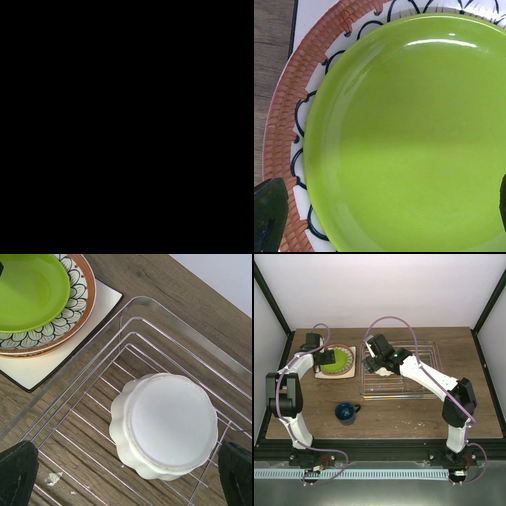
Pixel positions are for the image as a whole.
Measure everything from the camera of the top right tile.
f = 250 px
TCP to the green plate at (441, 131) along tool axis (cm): 5.1
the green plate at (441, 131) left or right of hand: right
